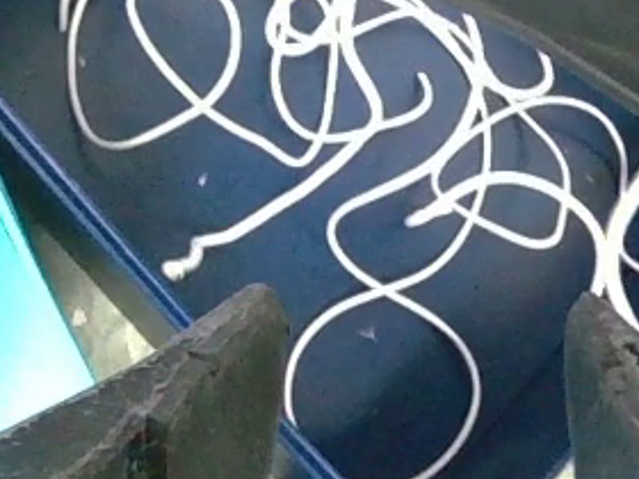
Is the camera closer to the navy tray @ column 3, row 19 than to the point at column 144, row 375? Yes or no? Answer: No.
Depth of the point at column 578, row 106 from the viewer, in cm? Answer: 31.4 centimeters.
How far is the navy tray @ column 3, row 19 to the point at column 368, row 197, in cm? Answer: 10.8 centimeters.
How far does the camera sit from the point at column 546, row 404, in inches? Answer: 11.2 inches.
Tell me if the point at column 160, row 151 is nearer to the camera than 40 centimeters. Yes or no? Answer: Yes.
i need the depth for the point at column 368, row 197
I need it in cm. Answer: 29.0 centimeters.
